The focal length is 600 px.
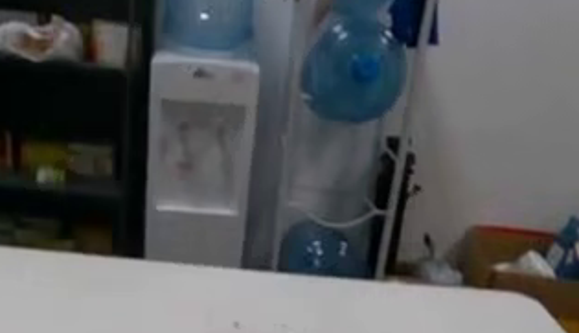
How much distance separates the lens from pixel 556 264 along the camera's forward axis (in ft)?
6.742

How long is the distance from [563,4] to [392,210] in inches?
34.61

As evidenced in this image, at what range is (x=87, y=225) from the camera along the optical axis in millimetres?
2079

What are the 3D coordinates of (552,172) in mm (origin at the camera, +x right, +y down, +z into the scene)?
(927, 26, 2231)

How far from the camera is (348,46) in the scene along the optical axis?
164.4 cm

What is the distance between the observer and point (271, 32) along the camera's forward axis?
6.522 ft

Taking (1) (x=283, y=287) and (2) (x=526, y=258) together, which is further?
(2) (x=526, y=258)

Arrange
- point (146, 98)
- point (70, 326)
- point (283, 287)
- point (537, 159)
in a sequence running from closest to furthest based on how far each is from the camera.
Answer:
point (70, 326), point (283, 287), point (146, 98), point (537, 159)

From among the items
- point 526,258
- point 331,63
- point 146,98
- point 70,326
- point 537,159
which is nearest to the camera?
point 70,326

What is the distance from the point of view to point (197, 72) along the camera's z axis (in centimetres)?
164.3

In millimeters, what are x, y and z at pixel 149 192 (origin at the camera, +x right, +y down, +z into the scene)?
(-408, 76, 1724)

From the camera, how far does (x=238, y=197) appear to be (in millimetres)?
1773

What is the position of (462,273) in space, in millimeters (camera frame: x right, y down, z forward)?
(608, 382, 2166)

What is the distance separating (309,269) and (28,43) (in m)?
1.036

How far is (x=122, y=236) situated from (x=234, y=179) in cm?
40.9

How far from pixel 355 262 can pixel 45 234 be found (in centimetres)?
106.6

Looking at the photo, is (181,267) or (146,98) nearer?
(181,267)

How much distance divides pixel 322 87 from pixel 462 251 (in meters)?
0.964

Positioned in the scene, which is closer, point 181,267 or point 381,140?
point 181,267

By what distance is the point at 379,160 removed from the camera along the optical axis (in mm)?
2134

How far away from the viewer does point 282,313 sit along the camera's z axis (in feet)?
2.007

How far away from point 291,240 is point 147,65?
2.285ft

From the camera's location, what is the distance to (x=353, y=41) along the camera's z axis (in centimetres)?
166.1
